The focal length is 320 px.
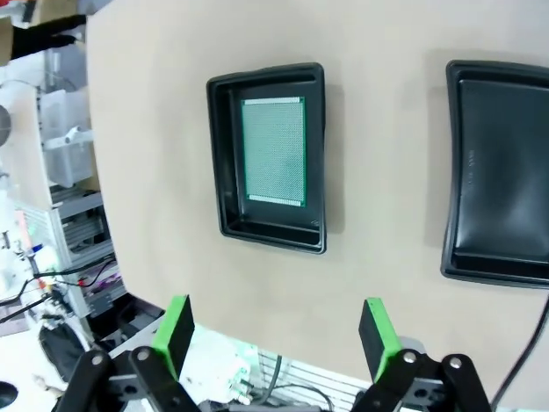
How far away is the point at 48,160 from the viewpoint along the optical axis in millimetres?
1486

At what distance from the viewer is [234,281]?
1.452 ft

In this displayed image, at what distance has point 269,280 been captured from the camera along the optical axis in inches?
16.02

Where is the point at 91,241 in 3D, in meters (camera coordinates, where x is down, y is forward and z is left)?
(0.248, 2.035, 1.342)

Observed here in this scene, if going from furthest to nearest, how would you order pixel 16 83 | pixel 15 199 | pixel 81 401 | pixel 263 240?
pixel 16 83
pixel 15 199
pixel 263 240
pixel 81 401

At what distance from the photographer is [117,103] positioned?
18.83 inches

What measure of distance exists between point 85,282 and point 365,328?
209.8cm

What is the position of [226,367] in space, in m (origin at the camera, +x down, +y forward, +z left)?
(0.369, 0.650, 0.111)

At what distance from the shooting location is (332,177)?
1.061 feet

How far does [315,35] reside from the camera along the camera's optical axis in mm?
287

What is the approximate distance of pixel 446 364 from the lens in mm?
85

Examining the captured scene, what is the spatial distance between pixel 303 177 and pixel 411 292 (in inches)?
6.80

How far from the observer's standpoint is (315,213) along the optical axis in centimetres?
34.3

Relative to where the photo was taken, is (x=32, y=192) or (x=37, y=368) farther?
(x=37, y=368)

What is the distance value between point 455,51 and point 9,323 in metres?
3.022

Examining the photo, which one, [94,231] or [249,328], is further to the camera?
[94,231]

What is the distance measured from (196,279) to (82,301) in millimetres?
1316

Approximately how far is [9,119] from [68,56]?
1297 mm

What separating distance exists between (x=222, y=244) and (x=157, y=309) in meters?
2.145

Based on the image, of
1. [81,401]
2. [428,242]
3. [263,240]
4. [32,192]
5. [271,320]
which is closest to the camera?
[81,401]

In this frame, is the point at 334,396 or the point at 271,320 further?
the point at 334,396

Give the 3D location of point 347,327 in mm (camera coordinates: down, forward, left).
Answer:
(150, 365, -91)

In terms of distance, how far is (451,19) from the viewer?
0.711 feet
